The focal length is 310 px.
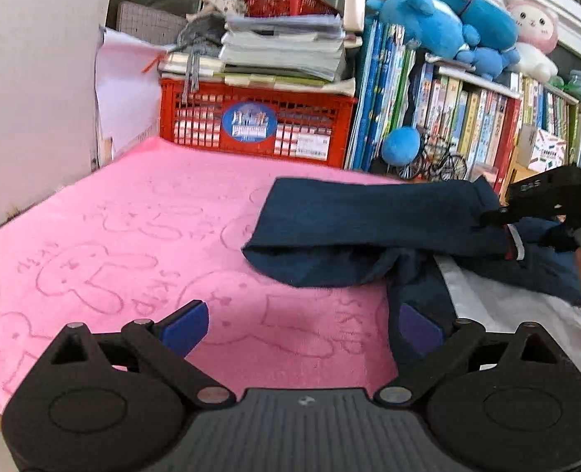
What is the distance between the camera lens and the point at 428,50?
1.558ft

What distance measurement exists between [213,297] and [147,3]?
544 millimetres

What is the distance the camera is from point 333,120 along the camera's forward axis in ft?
1.683

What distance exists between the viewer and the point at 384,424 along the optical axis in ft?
0.164

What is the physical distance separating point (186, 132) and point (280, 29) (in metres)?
0.259

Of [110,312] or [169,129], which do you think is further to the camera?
[169,129]

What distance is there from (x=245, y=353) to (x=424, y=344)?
97 mm

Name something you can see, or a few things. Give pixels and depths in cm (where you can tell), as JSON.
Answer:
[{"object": "pink blanket", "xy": [120, 230], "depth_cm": 25.9}, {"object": "toy bicycle", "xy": [439, 162], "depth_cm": 55.6}, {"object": "red crate", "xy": [257, 120], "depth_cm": 53.0}, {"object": "navy garment", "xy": [369, 230]}]

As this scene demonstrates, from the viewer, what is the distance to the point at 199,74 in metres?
0.477

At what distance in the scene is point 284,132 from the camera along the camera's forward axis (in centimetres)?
53.3

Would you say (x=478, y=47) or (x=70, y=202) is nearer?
(x=70, y=202)

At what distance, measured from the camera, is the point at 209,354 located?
15.7 centimetres

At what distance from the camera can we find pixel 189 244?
255 mm

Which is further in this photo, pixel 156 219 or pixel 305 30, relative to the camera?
pixel 305 30

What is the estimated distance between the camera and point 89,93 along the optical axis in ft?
1.107

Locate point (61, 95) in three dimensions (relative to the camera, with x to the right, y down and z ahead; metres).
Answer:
(-0.297, -0.176, 0.286)

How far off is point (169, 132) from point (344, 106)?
1.093ft

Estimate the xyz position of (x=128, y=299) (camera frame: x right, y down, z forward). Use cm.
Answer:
(-10.8, 4.2, 18.4)
